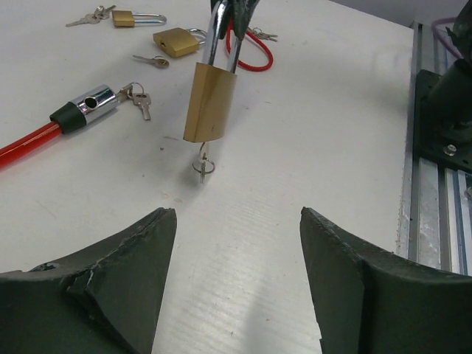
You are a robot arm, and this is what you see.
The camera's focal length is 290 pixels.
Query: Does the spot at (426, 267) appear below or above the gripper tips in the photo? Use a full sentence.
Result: In the photo, the spot at (426, 267) is below the gripper tips.
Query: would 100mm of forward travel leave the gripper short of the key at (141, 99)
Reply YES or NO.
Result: YES.
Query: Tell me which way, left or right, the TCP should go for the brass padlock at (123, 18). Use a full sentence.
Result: Horizontally, the brass padlock at (123, 18) is offset from the gripper to the left.
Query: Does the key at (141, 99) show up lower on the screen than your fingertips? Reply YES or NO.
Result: NO.
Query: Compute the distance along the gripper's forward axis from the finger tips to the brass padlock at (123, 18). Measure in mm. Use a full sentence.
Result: Only counting the approach direction, the brass padlock at (123, 18) is forward of the fingertip plane by 332mm.
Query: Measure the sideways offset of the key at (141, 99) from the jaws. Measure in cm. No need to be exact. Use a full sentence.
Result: To be in line with the key at (141, 99), the fingertips should slide 10cm to the left.
